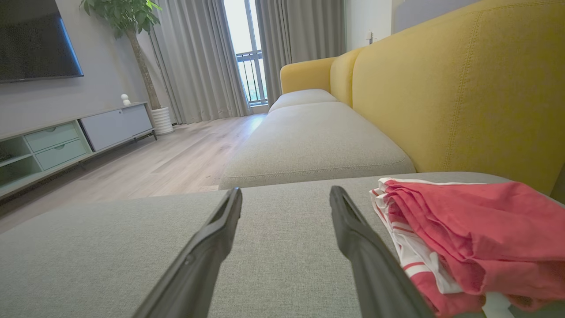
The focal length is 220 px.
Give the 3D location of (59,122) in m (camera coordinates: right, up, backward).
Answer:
(-1.816, 0.442, -1.686)

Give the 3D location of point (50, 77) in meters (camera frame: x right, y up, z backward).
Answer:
(-2.117, 0.907, -1.863)

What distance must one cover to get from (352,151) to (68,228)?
2.140 ft

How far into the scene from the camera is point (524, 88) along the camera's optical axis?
405 mm

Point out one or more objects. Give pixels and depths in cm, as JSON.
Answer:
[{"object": "TV cabinet", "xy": [75, 137], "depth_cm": 183.1}]

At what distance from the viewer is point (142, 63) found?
2838 mm

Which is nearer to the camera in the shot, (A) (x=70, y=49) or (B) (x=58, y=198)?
(B) (x=58, y=198)

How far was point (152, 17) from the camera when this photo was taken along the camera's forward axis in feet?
8.360

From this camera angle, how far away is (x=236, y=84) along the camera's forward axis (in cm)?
350.0

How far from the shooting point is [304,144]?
67.6 centimetres

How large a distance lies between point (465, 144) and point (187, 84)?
12.861ft

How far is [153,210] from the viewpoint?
0.407 metres

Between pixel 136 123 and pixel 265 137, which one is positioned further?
pixel 136 123

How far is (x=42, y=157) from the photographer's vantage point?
62.07 inches

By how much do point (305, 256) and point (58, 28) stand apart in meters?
3.128

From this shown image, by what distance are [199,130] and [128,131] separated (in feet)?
2.811

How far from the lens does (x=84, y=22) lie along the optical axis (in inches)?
89.82
